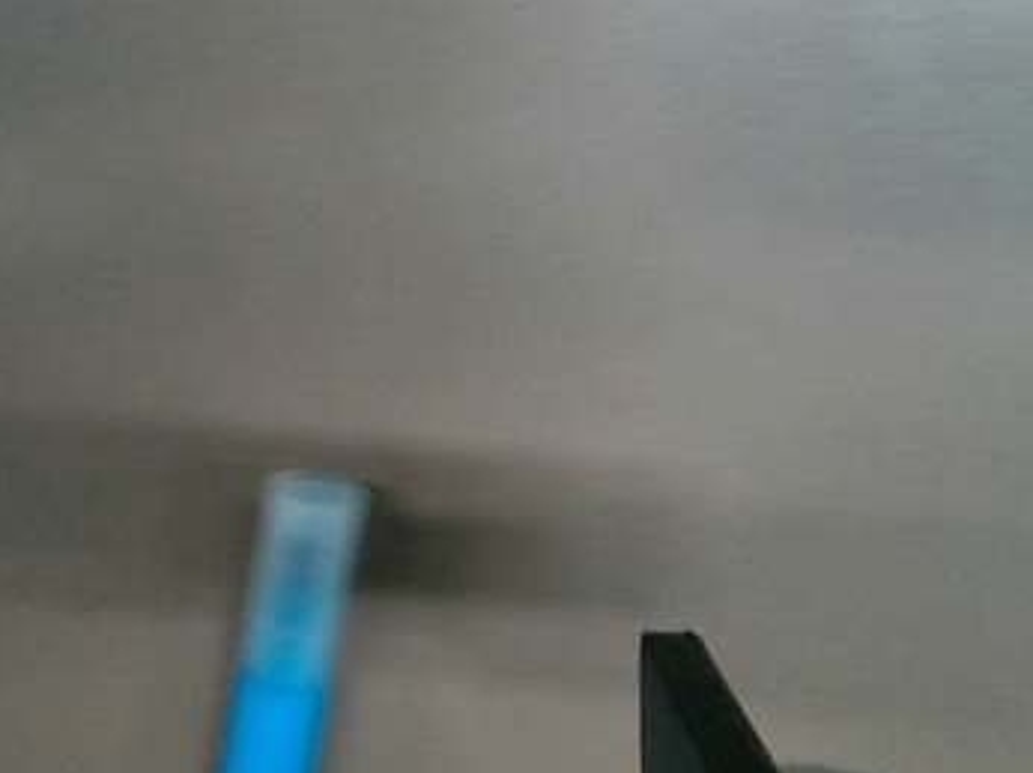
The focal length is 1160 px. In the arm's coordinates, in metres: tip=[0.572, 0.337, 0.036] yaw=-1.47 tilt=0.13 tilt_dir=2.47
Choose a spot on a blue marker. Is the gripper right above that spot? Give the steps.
Blue marker: pixel (314, 514)
Going straight down, the gripper lands at: (330, 541)
Error right in the picture ~ -0.003 m
Error up in the picture ~ 0.004 m
Picture right, in the arm's axes = (cos(yaw), sin(yaw)) = (cos(-1.47), sin(-1.47)) = (0.101, -0.995)
Picture up, in the arm's axes = (-sin(yaw), cos(yaw)) = (0.995, 0.101)
Move = error right * picture right + error up * picture up = -0.003 * (0.101, -0.995) + 0.004 * (0.995, 0.101) = (0.004, 0.003) m
New position = tip + move = (0.572, 0.337) + (0.004, 0.003) = (0.576, 0.340) m
Length of the move = sqrt(0.004**2 + 0.003**2) = 0.005 m
Lined up (within 0.02 m)? 0.005 < 0.02, so yes
